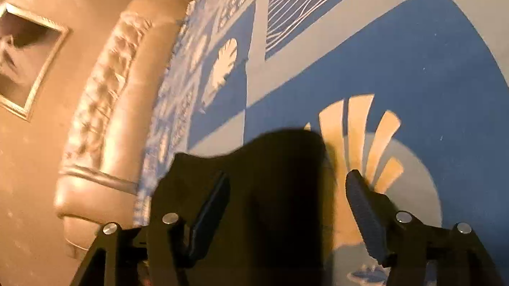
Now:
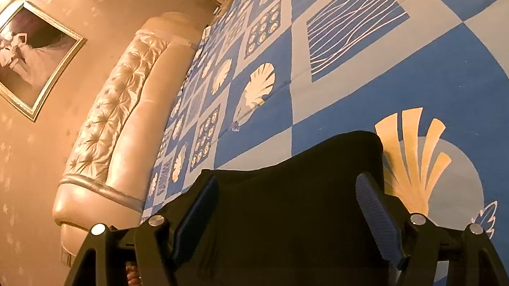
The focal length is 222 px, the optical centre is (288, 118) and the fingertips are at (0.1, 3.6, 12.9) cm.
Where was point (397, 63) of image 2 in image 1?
[350, 36]
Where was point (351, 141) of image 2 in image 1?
[282, 138]
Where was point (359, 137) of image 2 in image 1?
[289, 135]
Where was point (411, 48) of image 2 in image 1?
[368, 16]
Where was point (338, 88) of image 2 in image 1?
[287, 67]
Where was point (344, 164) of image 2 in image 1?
[283, 164]
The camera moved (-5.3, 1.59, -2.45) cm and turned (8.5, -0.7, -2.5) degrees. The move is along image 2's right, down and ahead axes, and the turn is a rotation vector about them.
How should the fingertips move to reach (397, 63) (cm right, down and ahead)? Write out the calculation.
In image 1: (350, 36)
Lens distortion: too large to triangulate
Depth by eye ≈ 19.2 cm
Right of the camera ≈ 10.5 cm
Down from the camera ≈ -5.3 cm
Offset = (right, down, depth) − fingertips = (10.5, -5.3, 19.2) − (0.1, 3.6, 12.9) = (10.4, -8.9, 6.3) cm
If I closed now, would that point be between the fingertips? no
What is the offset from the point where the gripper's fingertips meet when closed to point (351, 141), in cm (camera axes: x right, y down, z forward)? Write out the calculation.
In image 1: (282, 138)
Lens distortion: small
Corrected for the turn = (282, 138) rotated by (-8.5, 0.7, 2.5) degrees = (283, 172)
Disparity in x = 283 − 351 = -68 px
Pixels from centre = 283 − 288 = -5 px
Depth = (focal length × move right − pixels from centre × move ahead) ÷ disparity = (222 × (-5.3) − (-5) × (-2.45)) ÷ (-68) = (-1176.6 − 12.25) ÷ (-68) = -1188.85 ÷ (-68) = 17.5 cm
Right of the camera = (x − centre x) × depth ÷ focal length = (351 − 288) × 17.5 ÷ 222 = 5.0 cm
Down from the camera = (y − centre y) × depth ÷ focal length = (141 − 118) × 17.5 ÷ 222 = 1.8 cm
Offset = (right, down, depth) − fingertips = (5.0, 1.8, 17.5) − (0.1, 3.6, 12.9) = (4.9, -1.8, 4.6) cm
If I closed now, would that point be between the fingertips? no
